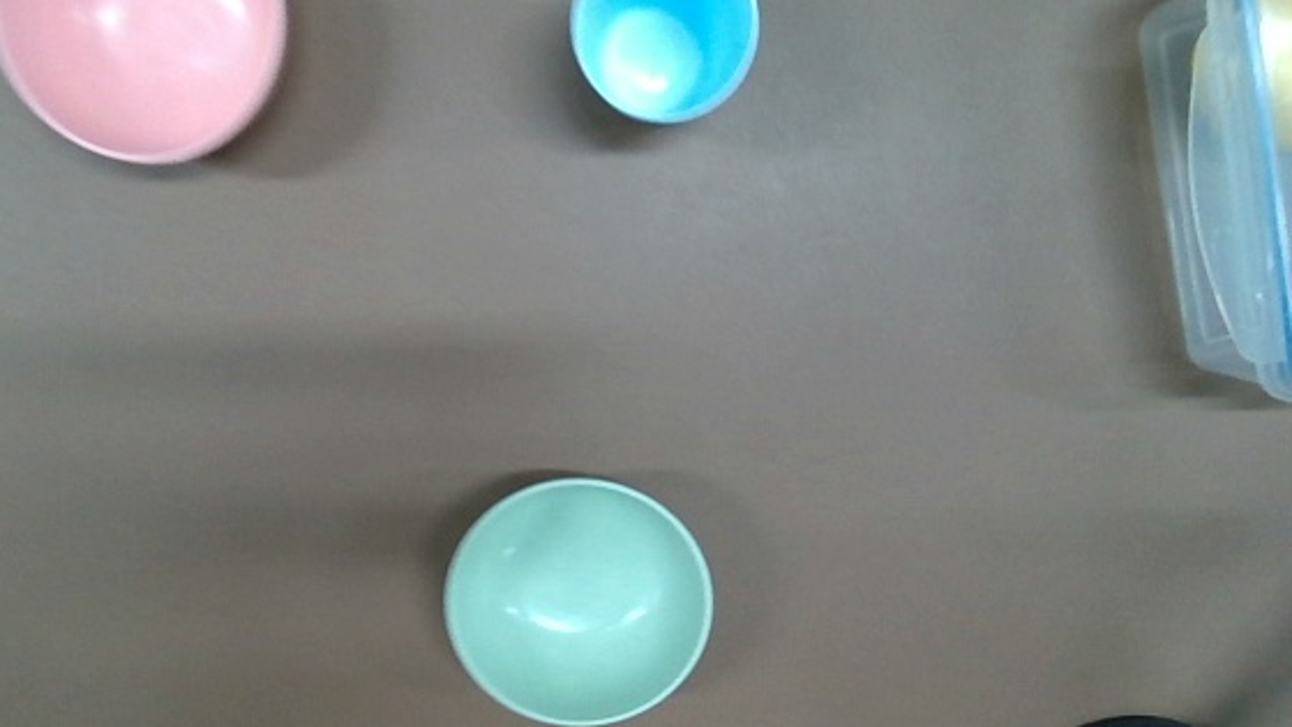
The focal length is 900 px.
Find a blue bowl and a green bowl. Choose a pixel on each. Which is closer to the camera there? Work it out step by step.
Blue bowl: at (663, 15), depth ≈ 43.7 cm
Green bowl: at (577, 585), depth ≈ 50.6 cm
Depths: 43.7 < 50.6
Closer: blue bowl
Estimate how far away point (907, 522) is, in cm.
49.7
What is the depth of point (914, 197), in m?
0.458
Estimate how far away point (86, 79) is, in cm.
43.6
